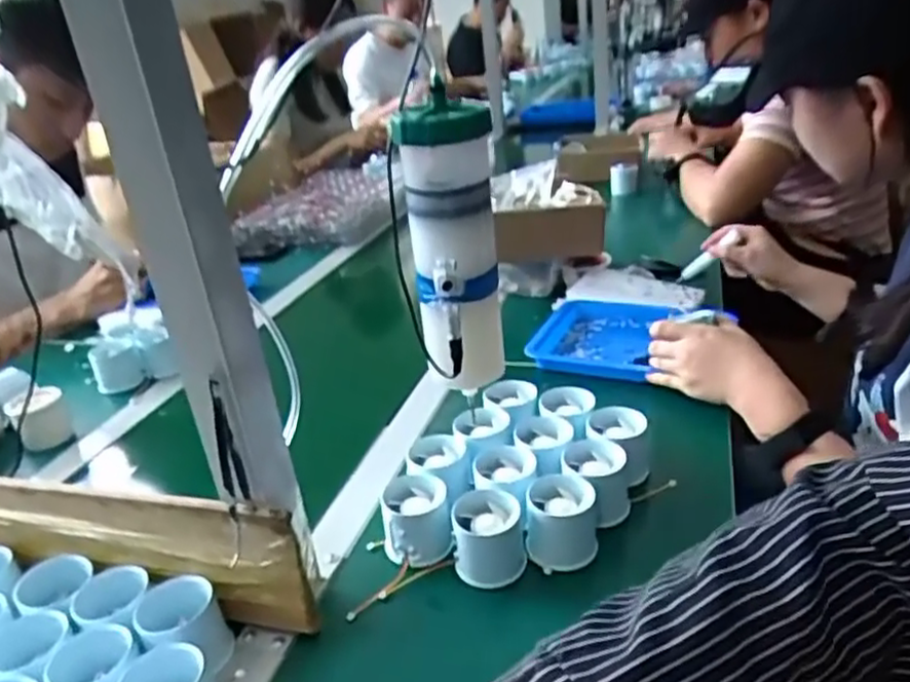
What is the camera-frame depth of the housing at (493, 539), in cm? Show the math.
Edge pixels: (489, 489), (489, 589)
True span across the line of sight ≈ 7.5 cm
Apparent span = 589 - 489 = 100 px
Focal length ≈ 710 px
Distance from the camera = focal length * true span / apparent span = 710 * 7.5 / 100 = 53.2 cm
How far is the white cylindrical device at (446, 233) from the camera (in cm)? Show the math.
Edge pixels: (434, 77), (473, 393)
True span across the line of sight ≈ 19.9 cm
Apparent span = sqrt((473 - 434)^2 + (393 - 77)^2) = 318 px
Distance from the camera = focal length * true span / apparent span = 710 * 19.9 / 318 = 44.4 cm
